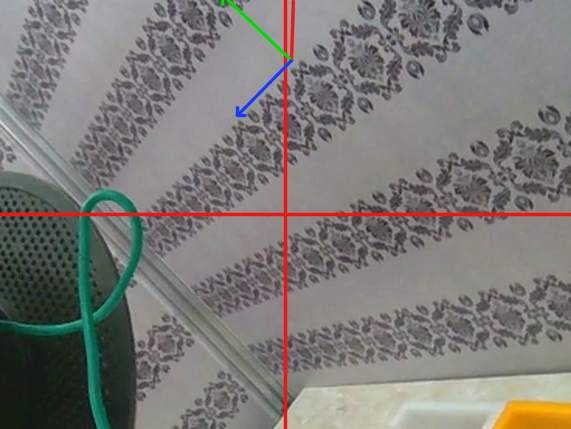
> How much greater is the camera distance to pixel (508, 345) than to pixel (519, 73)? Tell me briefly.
By about 17.6 cm.
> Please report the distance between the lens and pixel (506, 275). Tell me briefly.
Somewhere near 55.8 cm.
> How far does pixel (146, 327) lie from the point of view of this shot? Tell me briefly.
About 94.6 cm from the camera.
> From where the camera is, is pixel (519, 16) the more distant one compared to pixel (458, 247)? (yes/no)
No
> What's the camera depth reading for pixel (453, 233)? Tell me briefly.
Its depth is about 56.5 cm.
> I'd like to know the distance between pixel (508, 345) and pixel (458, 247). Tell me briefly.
Somewhere around 12.3 cm.
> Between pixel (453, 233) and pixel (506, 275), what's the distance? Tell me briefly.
5.8 cm
